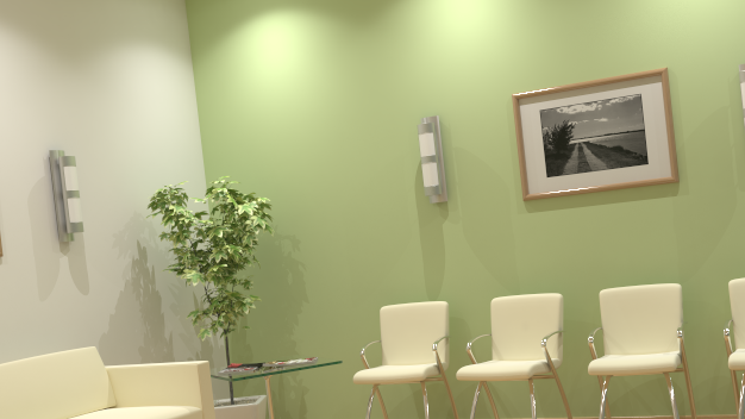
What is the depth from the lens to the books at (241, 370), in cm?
666.4
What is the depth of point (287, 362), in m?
6.679
